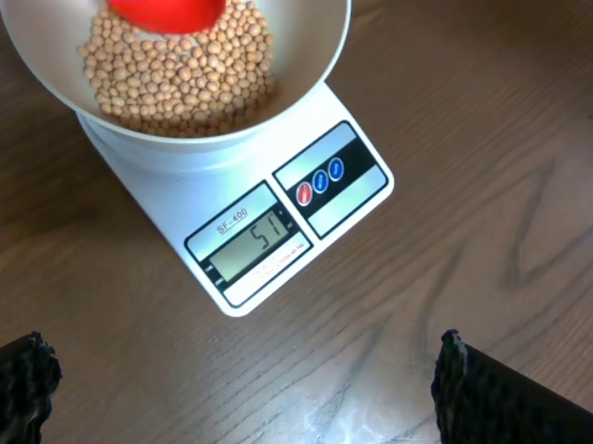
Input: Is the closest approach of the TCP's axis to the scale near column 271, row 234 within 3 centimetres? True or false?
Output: False.
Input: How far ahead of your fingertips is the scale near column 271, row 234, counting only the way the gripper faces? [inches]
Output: 6.3 inches.
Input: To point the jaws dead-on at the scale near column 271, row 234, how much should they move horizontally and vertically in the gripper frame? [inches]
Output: Right by 0.6 inches / down by 2.0 inches.
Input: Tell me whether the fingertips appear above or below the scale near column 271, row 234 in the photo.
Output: Below.
